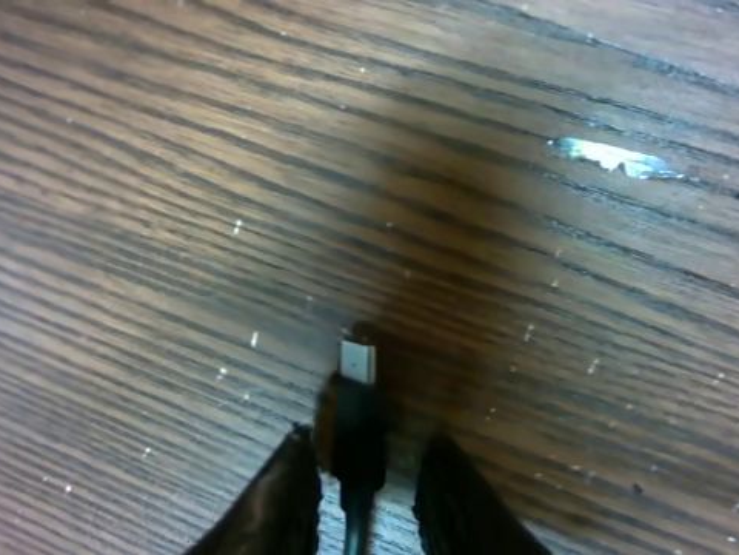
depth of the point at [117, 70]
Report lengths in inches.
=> Around 3.9 inches.
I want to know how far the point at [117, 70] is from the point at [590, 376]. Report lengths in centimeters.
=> Around 10.8 centimeters.
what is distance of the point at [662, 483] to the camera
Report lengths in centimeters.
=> Around 8.9 centimeters.
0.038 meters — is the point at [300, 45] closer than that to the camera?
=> No.
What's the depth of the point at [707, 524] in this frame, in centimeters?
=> Around 8.8 centimeters.
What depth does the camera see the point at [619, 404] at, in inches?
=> Around 3.5 inches.
